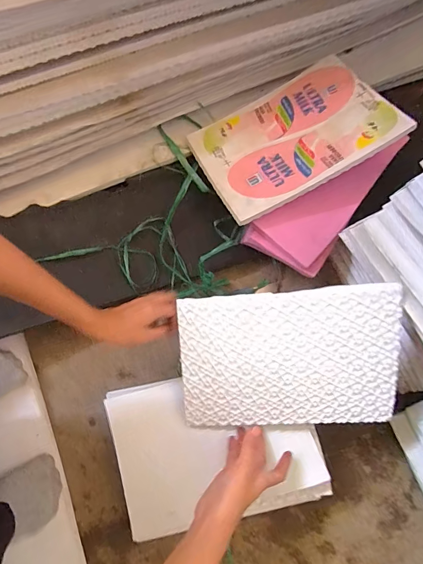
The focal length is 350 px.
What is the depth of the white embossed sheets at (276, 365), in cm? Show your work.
Edges: (180, 359), (400, 352)
Real size ~ 28.6 cm
Apparent size = sqrt((400 - 180)**2 + (359 - 352)**2) = 220 px
Depth = focal length * real size / apparent size = 350 * 28.6 / 220 = 45.5 cm
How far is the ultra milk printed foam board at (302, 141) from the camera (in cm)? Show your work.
Edges: (212, 185), (377, 92)
Real size ~ 29.3 cm
Apparent size = sqrt((377 - 212)**2 + (185 - 92)**2) = 189 px
Depth = focal length * real size / apparent size = 350 * 29.3 / 189 = 54.3 cm
